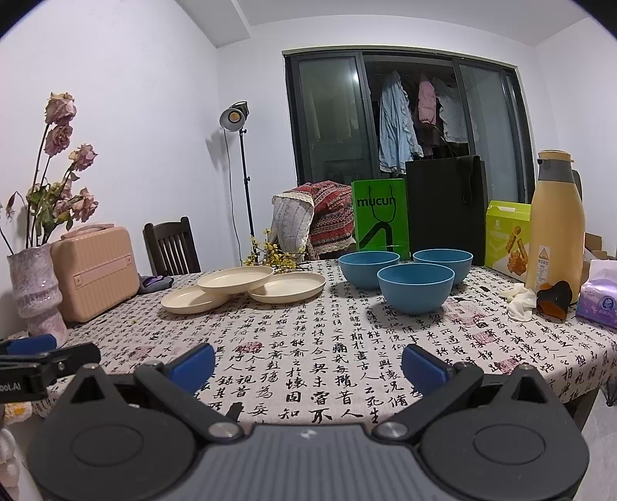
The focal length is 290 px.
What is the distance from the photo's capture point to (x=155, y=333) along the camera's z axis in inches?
21.49

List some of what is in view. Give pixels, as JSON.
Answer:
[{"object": "tissue pack", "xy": [600, 299]}, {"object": "thermos", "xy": [555, 227]}]

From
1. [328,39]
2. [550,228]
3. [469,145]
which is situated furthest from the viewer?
[469,145]

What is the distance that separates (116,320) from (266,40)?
8.529 ft

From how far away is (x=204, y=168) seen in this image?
186.7 centimetres

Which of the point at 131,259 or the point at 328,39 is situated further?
the point at 328,39

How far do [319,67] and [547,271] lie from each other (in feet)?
8.239

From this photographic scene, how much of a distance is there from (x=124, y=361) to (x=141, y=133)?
1214 millimetres

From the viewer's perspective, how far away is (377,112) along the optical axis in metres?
2.691

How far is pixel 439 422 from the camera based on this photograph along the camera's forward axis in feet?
0.178

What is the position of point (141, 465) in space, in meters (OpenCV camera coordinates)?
(-0.031, 0.035, 0.038)

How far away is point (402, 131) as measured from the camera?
259.3 cm

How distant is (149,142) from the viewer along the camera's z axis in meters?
1.179

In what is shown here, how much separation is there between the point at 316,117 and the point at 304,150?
1.103ft

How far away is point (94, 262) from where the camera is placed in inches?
25.65

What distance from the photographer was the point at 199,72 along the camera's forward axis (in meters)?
1.662

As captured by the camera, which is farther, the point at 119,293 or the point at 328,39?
the point at 328,39

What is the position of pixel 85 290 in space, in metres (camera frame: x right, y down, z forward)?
(-0.615, 0.034, 0.611)
